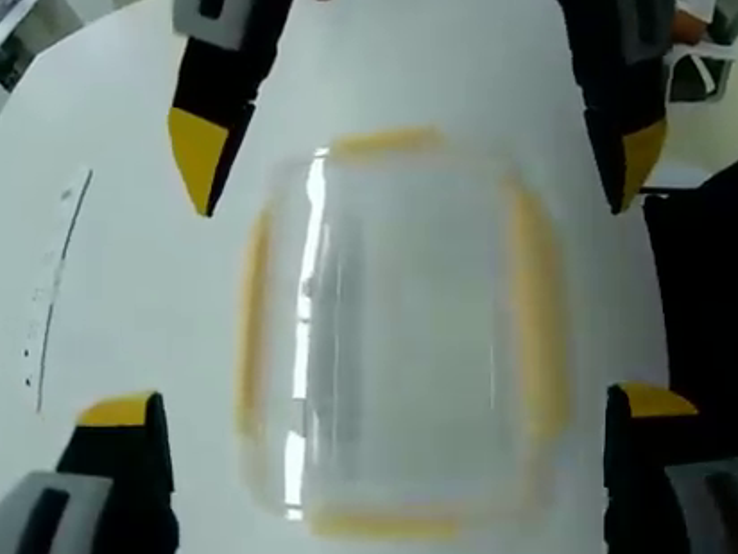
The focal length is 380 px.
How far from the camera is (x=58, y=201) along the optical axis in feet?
1.157

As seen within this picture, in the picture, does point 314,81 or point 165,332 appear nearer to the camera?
point 165,332

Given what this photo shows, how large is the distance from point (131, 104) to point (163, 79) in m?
0.054

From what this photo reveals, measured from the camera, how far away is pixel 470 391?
8.95 inches

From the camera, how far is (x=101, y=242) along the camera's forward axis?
0.316 m

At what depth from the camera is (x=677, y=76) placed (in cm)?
60.7

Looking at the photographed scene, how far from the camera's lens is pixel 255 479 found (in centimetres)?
23.0

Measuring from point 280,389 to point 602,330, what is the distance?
0.731 feet

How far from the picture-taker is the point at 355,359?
0.246 meters

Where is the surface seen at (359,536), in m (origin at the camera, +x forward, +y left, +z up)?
(0.209, 0.008, -0.175)

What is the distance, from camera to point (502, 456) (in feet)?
0.692

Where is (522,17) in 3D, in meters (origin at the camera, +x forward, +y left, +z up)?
(0.319, -0.170, 0.281)

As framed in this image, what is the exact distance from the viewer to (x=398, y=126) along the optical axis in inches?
11.64

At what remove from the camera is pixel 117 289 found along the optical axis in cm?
29.5

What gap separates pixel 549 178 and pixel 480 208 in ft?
0.205

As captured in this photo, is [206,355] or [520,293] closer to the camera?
[520,293]

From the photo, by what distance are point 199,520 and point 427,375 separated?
0.209 m

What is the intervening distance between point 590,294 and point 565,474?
4.89 inches

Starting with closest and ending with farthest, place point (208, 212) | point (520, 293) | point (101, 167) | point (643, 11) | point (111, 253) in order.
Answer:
1. point (643, 11)
2. point (208, 212)
3. point (520, 293)
4. point (111, 253)
5. point (101, 167)

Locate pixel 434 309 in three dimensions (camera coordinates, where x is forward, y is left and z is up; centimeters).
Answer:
(24.8, -4.3, -2.2)

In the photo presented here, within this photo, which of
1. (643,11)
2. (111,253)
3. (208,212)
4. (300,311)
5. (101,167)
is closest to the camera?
(643,11)

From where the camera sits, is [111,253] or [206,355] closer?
[206,355]

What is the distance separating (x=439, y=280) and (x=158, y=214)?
0.259 meters
